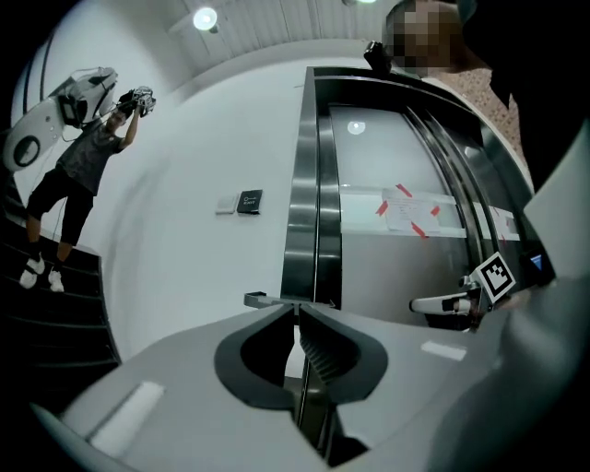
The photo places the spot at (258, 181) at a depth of 504 mm.
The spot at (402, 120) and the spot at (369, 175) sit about 823 mm from each other.
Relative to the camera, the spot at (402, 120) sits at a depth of 790 mm.
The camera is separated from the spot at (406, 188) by 592 mm.
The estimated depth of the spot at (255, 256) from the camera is 414 mm.
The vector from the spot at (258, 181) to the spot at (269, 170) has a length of 63 mm.
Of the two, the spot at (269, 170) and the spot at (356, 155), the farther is the spot at (356, 155).
